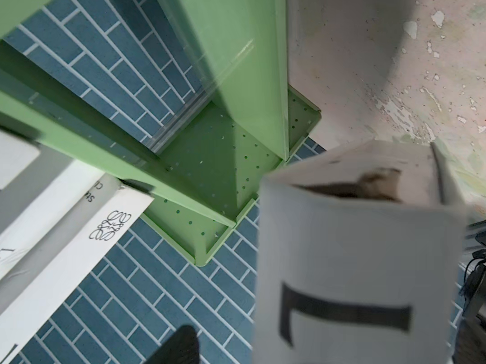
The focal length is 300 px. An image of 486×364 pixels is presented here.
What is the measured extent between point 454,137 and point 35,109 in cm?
41.7

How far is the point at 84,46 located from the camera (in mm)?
628

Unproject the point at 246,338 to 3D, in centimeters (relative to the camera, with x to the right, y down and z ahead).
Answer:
(1.7, 33.8, 75.2)

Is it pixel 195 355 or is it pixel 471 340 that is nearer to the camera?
pixel 471 340

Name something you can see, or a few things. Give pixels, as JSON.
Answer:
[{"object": "book", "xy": [353, 278]}]

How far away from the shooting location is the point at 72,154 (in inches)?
6.78

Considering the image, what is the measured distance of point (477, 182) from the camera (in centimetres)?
38.7

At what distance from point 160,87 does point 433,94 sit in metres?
0.658

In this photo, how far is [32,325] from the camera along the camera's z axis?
241mm

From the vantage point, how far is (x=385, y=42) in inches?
12.79

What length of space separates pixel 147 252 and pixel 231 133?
0.404m

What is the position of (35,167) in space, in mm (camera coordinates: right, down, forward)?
(-106, -8, 197)

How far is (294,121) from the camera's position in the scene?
605mm

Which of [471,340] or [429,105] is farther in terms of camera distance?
[429,105]

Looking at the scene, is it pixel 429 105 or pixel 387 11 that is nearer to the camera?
pixel 387 11

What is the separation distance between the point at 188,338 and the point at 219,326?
730 mm

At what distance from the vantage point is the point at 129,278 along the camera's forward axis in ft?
2.811

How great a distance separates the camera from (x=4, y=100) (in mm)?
131
